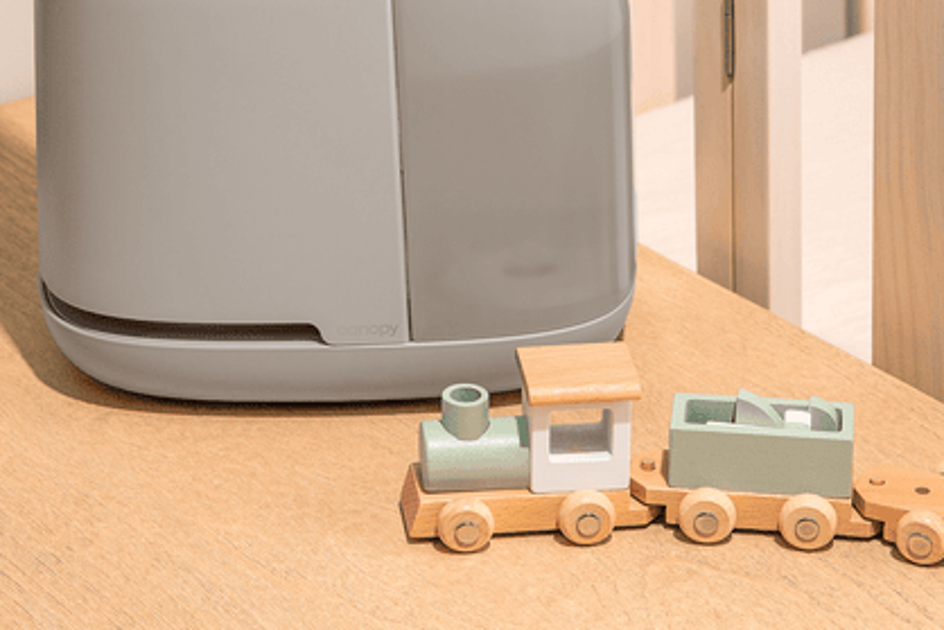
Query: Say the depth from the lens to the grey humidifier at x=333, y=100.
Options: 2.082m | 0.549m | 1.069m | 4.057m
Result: 1.069m
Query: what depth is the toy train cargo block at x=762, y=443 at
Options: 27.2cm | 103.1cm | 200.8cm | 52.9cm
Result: 103.1cm
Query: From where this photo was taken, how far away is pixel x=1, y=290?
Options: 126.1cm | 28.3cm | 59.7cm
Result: 126.1cm
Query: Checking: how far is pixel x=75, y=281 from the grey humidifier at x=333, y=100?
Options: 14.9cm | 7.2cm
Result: 14.9cm
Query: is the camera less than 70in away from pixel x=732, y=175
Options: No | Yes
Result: Yes
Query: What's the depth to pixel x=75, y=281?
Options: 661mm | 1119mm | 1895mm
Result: 1119mm
